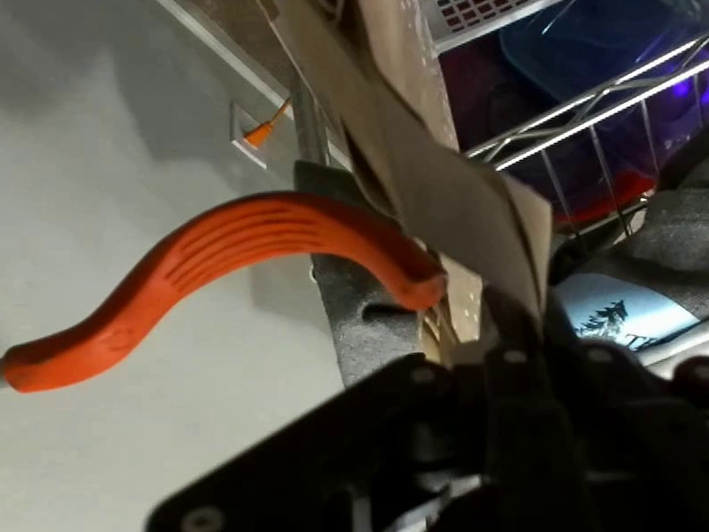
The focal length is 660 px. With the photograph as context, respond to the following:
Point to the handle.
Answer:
(438, 191)

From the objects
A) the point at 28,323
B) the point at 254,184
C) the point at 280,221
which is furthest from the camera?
the point at 254,184

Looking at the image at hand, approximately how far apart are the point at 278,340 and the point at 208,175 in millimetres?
284

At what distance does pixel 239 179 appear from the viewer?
1.121m

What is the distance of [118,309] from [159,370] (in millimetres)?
581

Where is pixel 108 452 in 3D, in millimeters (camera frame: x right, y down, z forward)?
(-228, 174, 631)

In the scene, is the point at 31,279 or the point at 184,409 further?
the point at 184,409

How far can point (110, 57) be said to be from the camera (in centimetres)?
99.5

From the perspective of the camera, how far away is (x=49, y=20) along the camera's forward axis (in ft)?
3.010

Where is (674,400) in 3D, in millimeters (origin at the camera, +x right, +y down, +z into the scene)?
(52, 22, 103)

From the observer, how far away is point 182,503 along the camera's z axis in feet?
0.298

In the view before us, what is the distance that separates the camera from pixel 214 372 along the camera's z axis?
0.815 m

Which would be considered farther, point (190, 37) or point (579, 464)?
point (190, 37)

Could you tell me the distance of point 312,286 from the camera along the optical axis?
44.66 inches

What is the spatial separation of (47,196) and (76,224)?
41 millimetres

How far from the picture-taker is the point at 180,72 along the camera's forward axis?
1144mm

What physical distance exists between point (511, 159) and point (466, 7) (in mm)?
246

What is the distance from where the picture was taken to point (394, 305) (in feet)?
1.060
